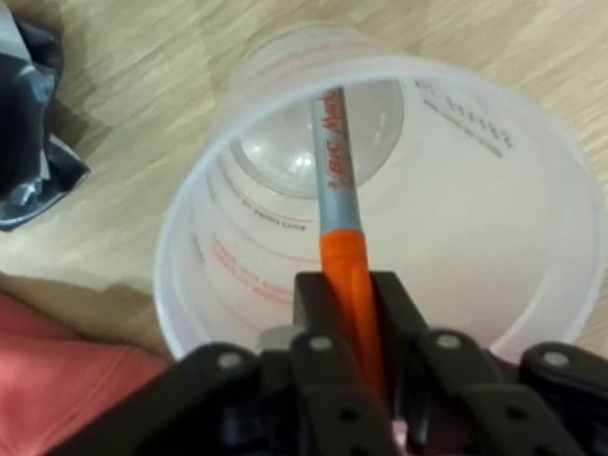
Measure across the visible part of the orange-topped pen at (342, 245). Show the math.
Actual size: about 1.2 cm
Endpoints: (319, 249), (365, 242)
Size in pixels = sqrt((365 - 319)^2 + (249 - 242)^2) = 47 px
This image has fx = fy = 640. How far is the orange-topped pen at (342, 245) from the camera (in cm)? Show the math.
Distance from the camera = focal length * actual size / size in pixels = 640 * 1.2 / 47 = 16.3 cm
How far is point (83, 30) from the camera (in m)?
0.214
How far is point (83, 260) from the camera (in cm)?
25.6
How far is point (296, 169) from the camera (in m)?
0.233
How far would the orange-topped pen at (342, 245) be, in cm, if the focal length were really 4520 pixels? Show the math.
Distance from the camera = focal length * actual size / size in pixels = 4520 * 1.2 / 47 = 115.4 cm
